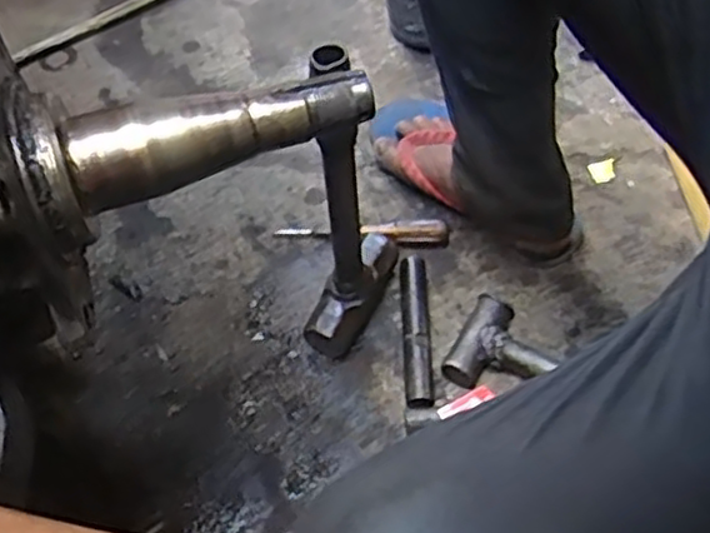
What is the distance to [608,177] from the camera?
90.5 cm

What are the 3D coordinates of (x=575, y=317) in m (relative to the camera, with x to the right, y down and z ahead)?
(0.220, 0.051, 0.811)

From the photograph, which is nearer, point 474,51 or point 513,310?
point 474,51

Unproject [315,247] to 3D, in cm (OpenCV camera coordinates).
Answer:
(-4.2, -2.1, 86.3)

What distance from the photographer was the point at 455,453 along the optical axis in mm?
294

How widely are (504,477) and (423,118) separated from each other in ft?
2.270

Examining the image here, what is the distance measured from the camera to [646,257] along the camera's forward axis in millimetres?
848

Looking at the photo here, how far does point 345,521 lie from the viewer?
0.901 feet

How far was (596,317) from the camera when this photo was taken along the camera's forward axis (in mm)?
810

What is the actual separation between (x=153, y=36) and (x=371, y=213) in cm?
40.3

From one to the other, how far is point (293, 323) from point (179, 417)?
145 mm

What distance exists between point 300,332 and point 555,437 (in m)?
0.531

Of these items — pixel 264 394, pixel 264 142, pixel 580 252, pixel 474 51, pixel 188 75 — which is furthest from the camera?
pixel 188 75

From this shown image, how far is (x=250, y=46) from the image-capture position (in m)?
1.039

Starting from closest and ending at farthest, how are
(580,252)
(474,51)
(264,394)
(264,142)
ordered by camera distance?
(264,142)
(474,51)
(264,394)
(580,252)

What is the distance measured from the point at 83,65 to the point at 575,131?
0.615m

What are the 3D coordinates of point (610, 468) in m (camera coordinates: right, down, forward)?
(0.090, 0.071, 0.287)

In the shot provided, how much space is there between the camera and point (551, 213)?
0.775 meters

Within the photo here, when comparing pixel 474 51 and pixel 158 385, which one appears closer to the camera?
pixel 474 51

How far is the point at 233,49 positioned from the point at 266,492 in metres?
0.583

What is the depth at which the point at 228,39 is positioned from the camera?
3.422 ft

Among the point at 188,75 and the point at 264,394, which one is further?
the point at 188,75

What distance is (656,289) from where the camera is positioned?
32.27 inches
